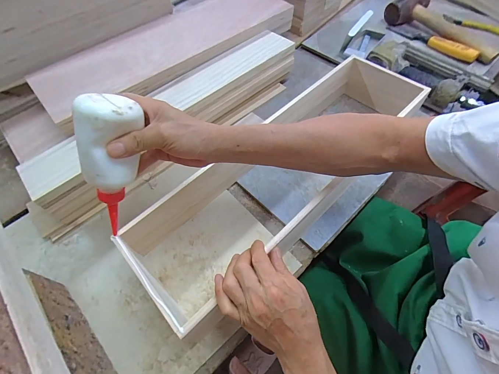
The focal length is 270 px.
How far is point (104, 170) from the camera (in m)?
0.28
